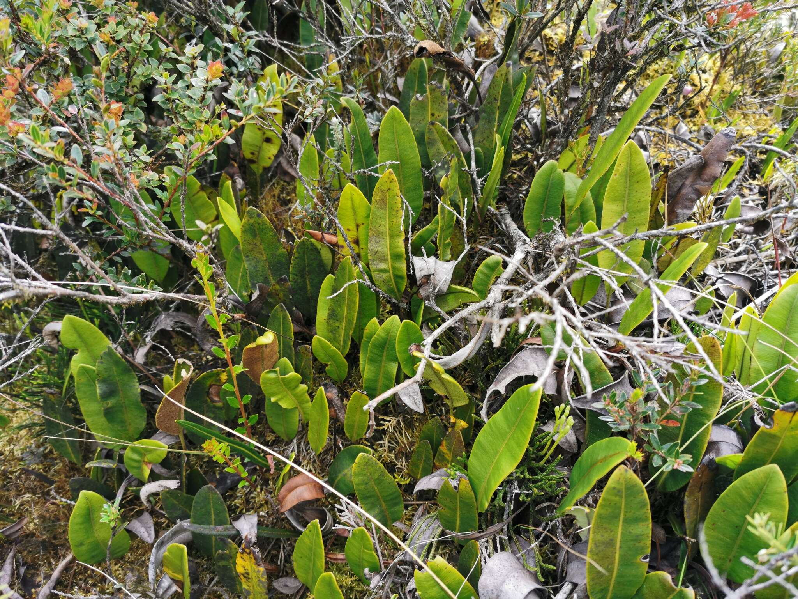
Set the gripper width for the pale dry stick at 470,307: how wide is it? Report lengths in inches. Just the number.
0.3
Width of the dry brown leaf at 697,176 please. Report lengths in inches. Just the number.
1.5
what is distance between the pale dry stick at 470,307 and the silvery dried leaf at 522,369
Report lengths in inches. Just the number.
3.7
